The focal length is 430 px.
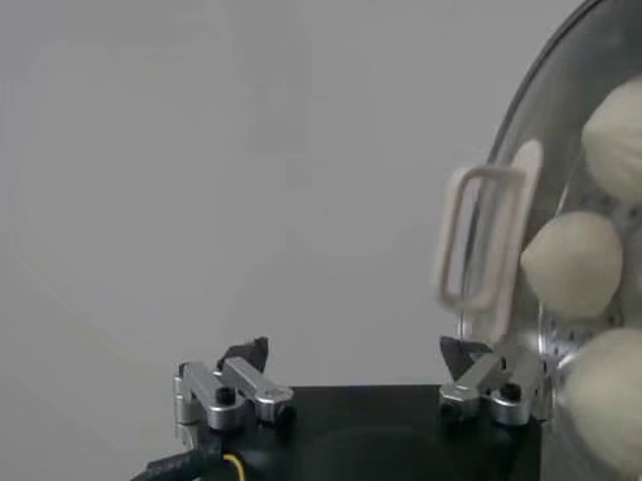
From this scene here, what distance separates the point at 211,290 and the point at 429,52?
1.331ft

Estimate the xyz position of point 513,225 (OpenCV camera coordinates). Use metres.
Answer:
(0.164, -0.013, 0.361)

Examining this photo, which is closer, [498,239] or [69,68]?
[498,239]

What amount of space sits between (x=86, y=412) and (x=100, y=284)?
18.1cm

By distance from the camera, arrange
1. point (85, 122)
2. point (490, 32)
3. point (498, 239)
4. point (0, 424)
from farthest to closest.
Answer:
1. point (0, 424)
2. point (85, 122)
3. point (490, 32)
4. point (498, 239)

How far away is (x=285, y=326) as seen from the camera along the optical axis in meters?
0.563

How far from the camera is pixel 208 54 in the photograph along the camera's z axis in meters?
0.539

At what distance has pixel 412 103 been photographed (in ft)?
1.732

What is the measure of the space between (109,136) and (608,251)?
55.9 cm

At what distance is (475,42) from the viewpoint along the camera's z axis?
516 mm

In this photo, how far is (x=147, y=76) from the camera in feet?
1.795

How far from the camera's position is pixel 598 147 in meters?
0.257

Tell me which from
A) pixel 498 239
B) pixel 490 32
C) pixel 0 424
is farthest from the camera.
pixel 0 424

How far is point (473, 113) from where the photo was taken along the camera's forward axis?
1.720 feet

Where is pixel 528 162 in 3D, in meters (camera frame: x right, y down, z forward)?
(0.172, -0.064, 0.349)

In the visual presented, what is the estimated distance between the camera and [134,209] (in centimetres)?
56.3

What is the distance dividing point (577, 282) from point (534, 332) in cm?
9.3

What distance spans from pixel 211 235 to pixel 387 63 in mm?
309

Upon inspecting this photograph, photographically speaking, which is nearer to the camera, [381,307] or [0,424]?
[381,307]

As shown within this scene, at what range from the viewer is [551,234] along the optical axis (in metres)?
0.312

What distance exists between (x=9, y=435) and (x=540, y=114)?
0.761 metres

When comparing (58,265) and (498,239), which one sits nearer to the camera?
(498,239)

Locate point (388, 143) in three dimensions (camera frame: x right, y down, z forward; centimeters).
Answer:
(8.5, -12.1, 53.4)
